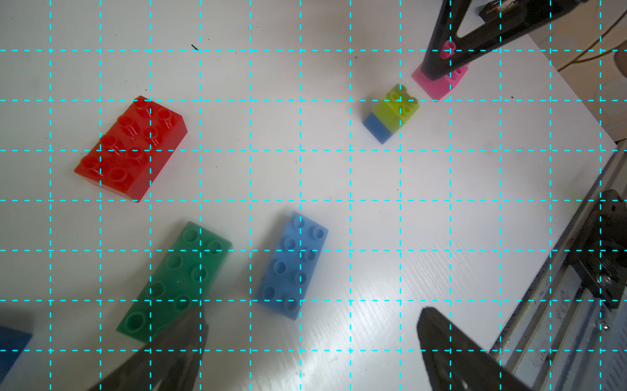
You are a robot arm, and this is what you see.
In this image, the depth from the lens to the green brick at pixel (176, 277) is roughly 128 mm.
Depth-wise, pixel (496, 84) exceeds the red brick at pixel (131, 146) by 207 mm.
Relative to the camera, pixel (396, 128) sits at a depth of 215 mm.
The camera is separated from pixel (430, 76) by 172 mm.
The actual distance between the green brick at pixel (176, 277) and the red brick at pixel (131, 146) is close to 83 mm.
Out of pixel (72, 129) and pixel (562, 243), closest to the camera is pixel (72, 129).
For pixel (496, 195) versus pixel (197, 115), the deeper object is pixel (496, 195).
